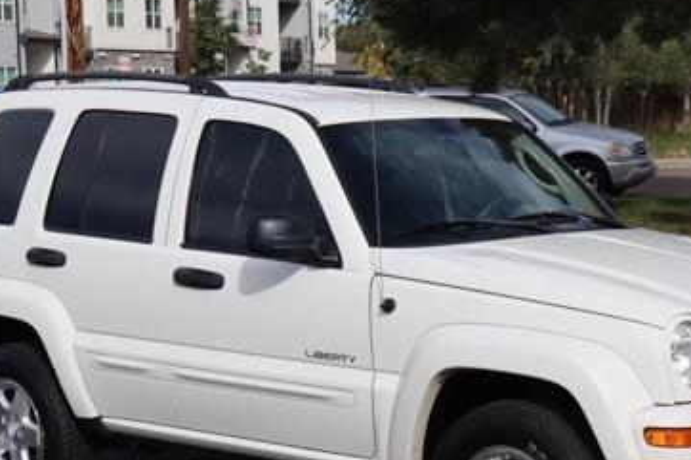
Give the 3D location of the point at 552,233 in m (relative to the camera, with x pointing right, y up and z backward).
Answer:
(0.81, -0.01, -6.58)

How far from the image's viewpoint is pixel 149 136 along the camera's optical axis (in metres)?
7.15

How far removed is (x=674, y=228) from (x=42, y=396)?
1306cm

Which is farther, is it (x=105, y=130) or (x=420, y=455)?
(x=105, y=130)

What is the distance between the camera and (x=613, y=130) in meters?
25.2

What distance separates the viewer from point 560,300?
573cm

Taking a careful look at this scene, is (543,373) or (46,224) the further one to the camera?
(46,224)

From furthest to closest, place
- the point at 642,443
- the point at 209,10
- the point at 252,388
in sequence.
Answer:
1. the point at 209,10
2. the point at 252,388
3. the point at 642,443

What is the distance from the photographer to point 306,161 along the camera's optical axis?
658 cm

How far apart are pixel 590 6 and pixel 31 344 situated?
1140 cm

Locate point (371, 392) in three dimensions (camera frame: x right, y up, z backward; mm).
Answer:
(94, -595, -6174)

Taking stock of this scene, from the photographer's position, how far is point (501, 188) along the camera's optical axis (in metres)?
6.87

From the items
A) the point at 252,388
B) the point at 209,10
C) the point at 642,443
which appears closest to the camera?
the point at 642,443

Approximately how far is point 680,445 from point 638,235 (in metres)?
1.53

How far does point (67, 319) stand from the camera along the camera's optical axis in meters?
7.23

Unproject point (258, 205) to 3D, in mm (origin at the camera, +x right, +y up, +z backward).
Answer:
(-344, 98, -6704)

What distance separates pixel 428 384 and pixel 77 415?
1.90 metres

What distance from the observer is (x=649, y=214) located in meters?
20.6

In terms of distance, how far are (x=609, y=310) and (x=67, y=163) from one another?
2.82m

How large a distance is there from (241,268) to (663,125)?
1645 inches

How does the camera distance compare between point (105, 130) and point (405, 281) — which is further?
point (105, 130)

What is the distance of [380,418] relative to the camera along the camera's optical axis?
6.16 meters

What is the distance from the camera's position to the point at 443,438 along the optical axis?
604 cm
